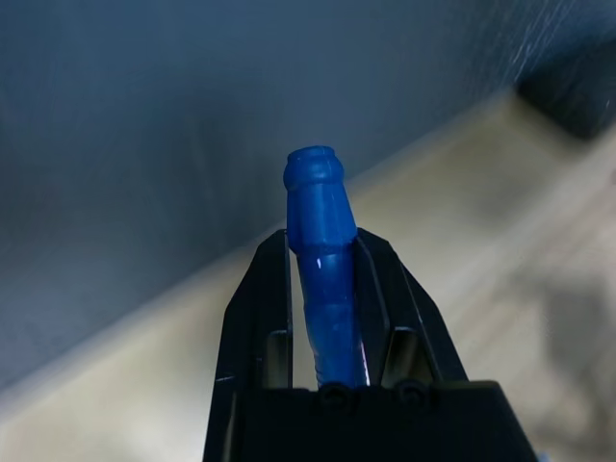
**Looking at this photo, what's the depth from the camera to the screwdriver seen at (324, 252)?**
About 12.0 centimeters from the camera.

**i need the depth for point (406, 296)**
Point (406, 296) sits about 9.6 centimeters away.

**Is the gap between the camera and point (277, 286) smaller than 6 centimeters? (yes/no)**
no

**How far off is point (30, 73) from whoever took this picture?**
Around 10.1 centimeters.

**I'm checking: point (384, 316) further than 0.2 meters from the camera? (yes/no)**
no

